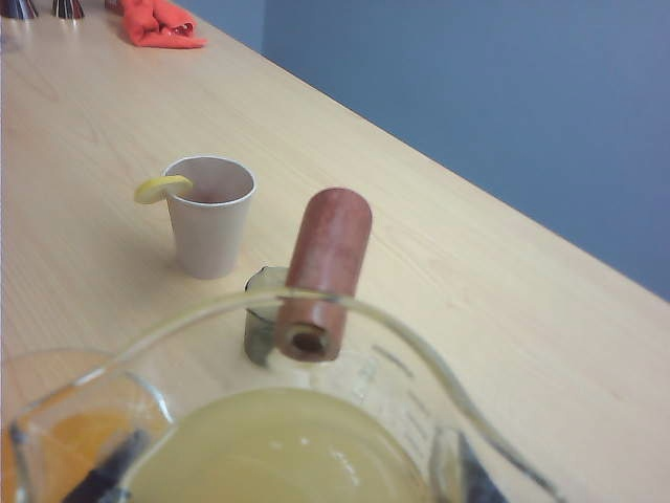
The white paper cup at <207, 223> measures 6.1 centimetres across.
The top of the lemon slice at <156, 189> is 10.8 centimetres above the table.
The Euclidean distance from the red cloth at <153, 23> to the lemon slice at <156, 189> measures 61.3 centimetres.
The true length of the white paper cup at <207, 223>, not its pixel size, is 11.0 centimetres.
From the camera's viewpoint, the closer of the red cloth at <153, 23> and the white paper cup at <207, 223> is the white paper cup.
